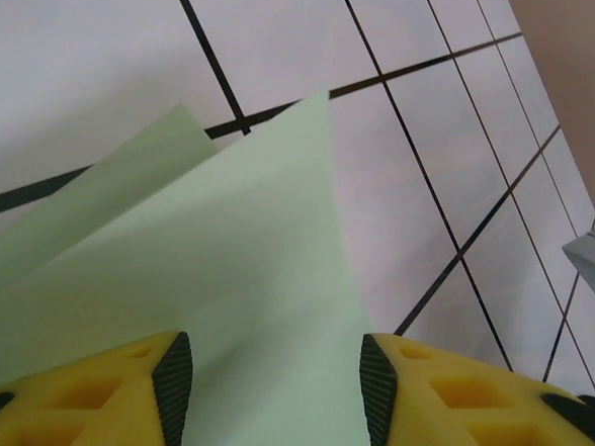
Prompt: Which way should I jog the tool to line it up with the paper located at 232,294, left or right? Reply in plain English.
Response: In this image, the paper located at 232,294 sits on the gripper's left.

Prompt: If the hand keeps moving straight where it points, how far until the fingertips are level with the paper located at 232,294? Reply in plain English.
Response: The forward distance from the fingertips along the tool axis to the paper located at 232,294 is 0.9 inches.

